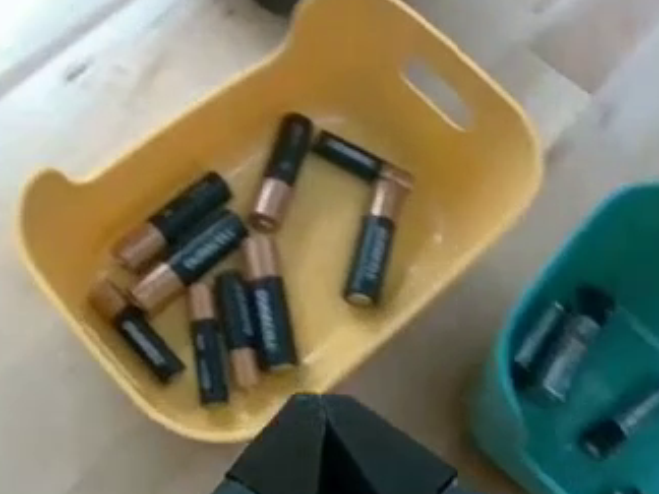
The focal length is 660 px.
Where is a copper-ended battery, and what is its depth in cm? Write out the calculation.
Pixel: (277, 348)
Edge pixels: (255, 234), (281, 368)
Size in the image = √((281 - 255)² + (368 - 234)²) = 136 px
Physical size ≈ 5.0 cm
Distance from the camera = focal length × physical size / size in the image = 660 × 5.0 / 136 = 24.3 cm
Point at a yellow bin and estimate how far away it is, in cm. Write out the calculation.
Pixel: (332, 78)
Edge pixels: (212, 95), (379, 345)
Size in the image = √((379 - 212)² + (345 - 95)²) = 301 px
Physical size ≈ 10.9 cm
Distance from the camera = focal length × physical size / size in the image = 660 × 10.9 / 301 = 23.9 cm
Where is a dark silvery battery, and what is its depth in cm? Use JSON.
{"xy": [594, 303], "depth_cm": 25.0}
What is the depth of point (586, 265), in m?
0.243
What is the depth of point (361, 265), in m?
0.244
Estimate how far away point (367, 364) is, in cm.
24.5
